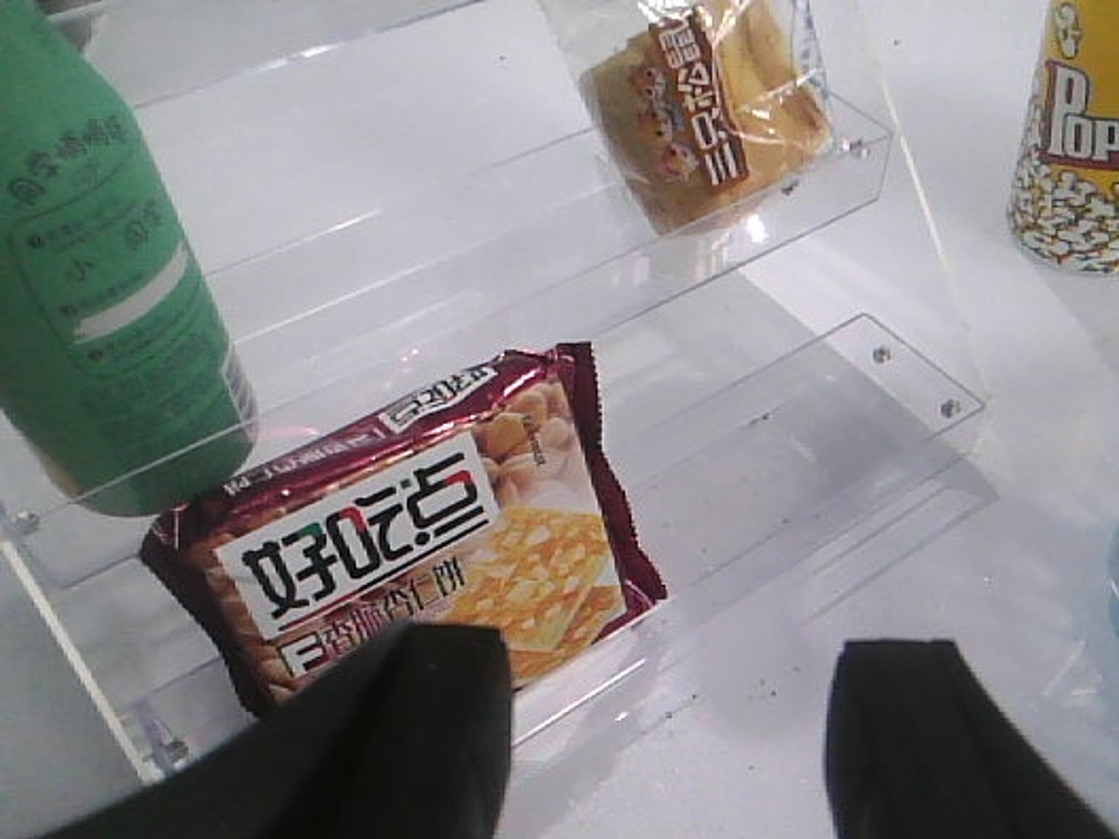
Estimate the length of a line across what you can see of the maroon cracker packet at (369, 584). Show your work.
Actual span ≈ 13.4 cm
Opposite edges: (223, 655), (609, 470)
Span in pixels = sqrt((609 - 223)^2 + (655 - 470)^2) = 428 px
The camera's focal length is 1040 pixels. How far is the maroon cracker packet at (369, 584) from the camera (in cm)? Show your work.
Distance = focal length * actual span / span in pixels = 1040 * 13.4 / 428 = 32.6 cm
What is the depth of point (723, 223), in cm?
39.7
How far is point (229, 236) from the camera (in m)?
0.585
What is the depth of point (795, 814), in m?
0.369
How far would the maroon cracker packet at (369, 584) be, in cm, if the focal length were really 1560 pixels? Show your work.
Distance = focal length * actual span / span in pixels = 1560 * 13.4 / 428 = 48.8 cm
